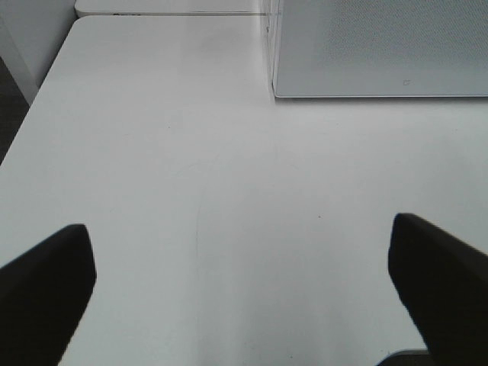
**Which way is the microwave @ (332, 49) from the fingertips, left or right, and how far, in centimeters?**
About 11.9 cm right, I think.

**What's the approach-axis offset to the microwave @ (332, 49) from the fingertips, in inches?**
15.4 in along the approach axis.

